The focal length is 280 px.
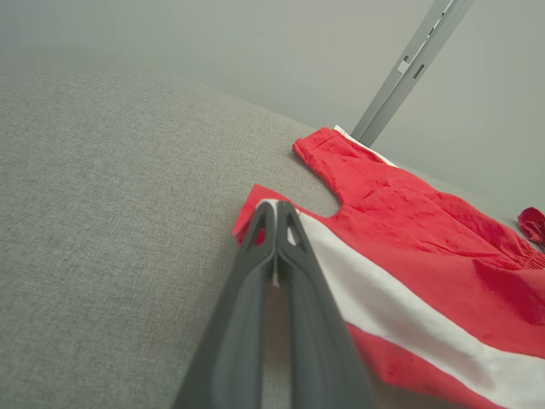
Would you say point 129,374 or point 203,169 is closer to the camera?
point 129,374

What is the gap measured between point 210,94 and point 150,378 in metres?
0.344

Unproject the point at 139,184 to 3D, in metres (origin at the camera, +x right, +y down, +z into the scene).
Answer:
(-0.101, -0.015, 0.208)

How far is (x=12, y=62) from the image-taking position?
10.82 inches

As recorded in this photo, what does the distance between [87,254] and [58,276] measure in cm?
1.8

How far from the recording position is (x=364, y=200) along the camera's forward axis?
297mm

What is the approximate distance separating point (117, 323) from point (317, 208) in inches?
7.24

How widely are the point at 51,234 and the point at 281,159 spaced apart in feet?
0.708

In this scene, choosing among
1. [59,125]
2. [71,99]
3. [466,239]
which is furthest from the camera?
[466,239]

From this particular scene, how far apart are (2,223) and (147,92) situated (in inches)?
8.59

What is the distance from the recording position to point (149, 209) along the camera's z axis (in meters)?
0.195

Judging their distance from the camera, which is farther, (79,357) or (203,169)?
(203,169)

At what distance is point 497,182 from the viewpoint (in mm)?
851

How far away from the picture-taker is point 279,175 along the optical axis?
11.13 inches

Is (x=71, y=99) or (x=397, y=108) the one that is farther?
(x=397, y=108)

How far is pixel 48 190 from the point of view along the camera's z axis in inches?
6.94

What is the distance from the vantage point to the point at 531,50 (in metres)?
0.613

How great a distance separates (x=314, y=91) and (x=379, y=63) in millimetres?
159

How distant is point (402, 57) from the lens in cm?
63.4

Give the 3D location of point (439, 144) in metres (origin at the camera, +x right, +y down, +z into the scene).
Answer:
(0.465, -0.169, 0.773)

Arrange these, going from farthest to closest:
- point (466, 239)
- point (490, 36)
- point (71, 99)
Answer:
point (490, 36) → point (466, 239) → point (71, 99)

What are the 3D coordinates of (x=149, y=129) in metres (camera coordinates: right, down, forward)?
(-0.117, -0.072, 0.260)

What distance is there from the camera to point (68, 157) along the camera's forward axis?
0.202 metres
